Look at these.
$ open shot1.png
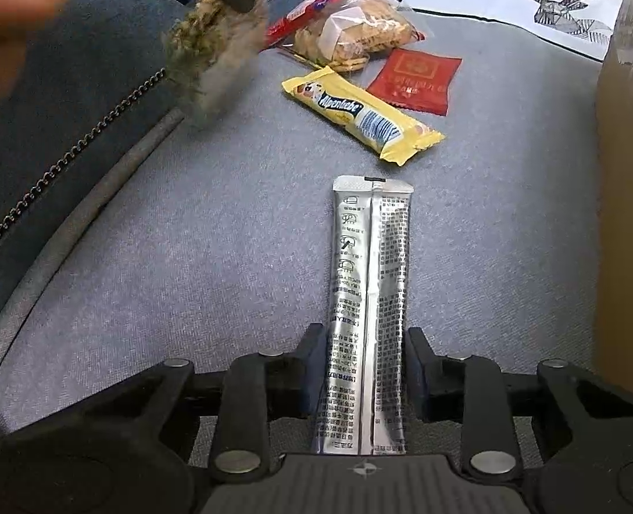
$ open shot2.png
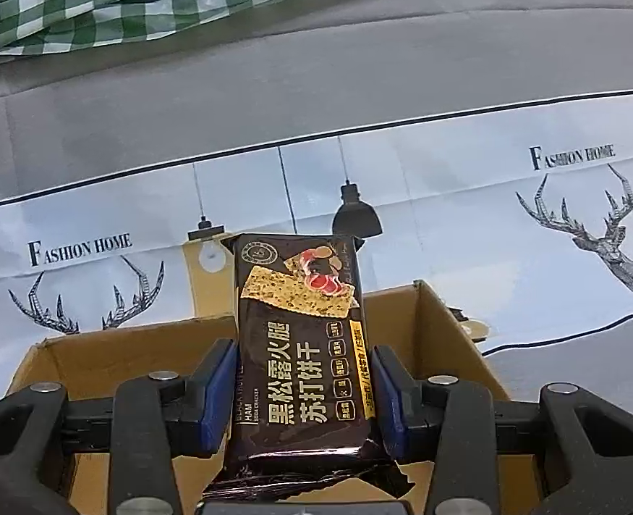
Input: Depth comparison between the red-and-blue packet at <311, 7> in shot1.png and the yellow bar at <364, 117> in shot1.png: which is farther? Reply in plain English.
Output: Between the red-and-blue packet at <311, 7> in shot1.png and the yellow bar at <364, 117> in shot1.png, the one lying at greater depth is the red-and-blue packet.
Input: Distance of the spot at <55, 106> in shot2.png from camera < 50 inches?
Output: Yes.
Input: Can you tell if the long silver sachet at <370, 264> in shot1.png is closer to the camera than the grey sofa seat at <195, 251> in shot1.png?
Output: Yes.
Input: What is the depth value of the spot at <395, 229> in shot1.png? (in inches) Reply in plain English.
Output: Seen from the camera, the spot at <395, 229> in shot1.png lies at a depth of 6.9 inches.
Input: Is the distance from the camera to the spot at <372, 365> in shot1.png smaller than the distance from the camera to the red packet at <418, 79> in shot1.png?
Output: Yes.
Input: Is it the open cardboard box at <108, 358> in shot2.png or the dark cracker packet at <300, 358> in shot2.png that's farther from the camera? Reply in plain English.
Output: Comparing how far the open cardboard box at <108, 358> in shot2.png and the dark cracker packet at <300, 358> in shot2.png are from the camera, the farther is the open cardboard box.
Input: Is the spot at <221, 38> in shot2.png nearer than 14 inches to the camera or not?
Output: No.
